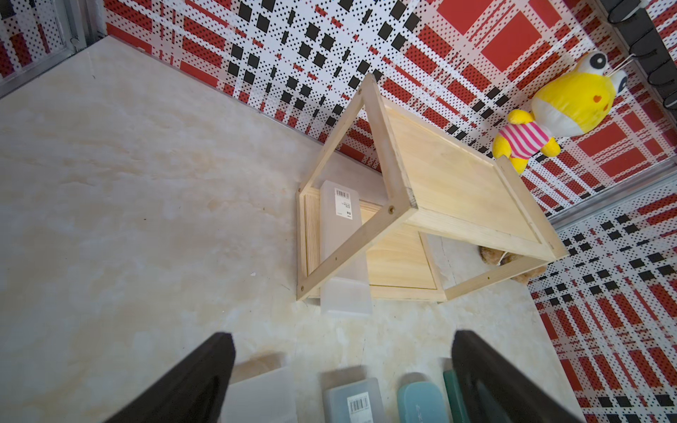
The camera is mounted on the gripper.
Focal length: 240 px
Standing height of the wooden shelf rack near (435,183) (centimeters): 23.1
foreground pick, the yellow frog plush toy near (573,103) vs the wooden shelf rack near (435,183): wooden shelf rack
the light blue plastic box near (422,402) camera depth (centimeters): 33.6
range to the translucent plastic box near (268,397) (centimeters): 26.2
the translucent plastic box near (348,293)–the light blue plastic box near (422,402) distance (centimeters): 18.1
